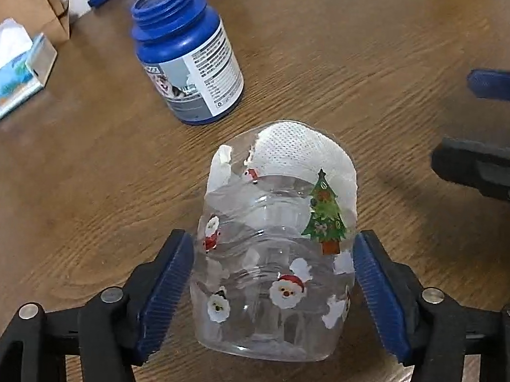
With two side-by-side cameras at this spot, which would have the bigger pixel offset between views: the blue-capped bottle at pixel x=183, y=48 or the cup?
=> The cup
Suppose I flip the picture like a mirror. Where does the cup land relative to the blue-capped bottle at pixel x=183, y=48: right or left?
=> Left
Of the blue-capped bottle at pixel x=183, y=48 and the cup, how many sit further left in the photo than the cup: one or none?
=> One
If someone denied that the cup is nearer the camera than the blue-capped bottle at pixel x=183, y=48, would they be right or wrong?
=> Wrong
